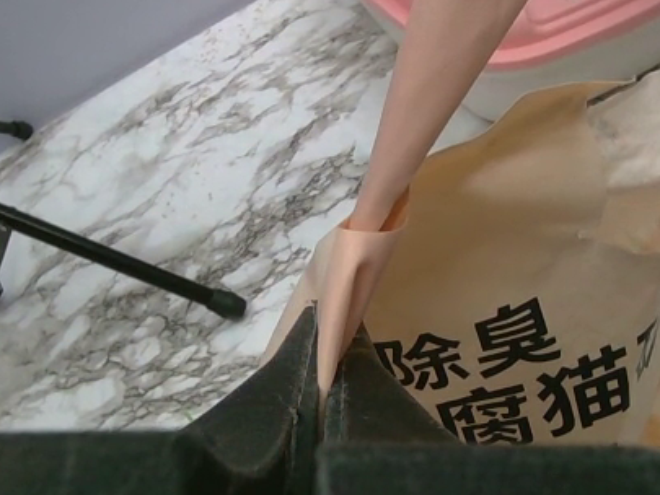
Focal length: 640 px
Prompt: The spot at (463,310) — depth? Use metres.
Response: It's roughly 0.169 m from the lens.

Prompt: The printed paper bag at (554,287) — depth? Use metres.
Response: It's roughly 0.171 m from the lens.

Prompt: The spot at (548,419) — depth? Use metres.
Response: It's roughly 0.189 m from the lens.

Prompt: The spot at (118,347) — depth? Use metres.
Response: It's roughly 0.473 m from the lens.

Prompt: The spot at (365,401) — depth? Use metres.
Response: It's roughly 0.091 m from the lens.

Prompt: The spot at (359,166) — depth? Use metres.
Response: It's roughly 0.508 m from the lens.

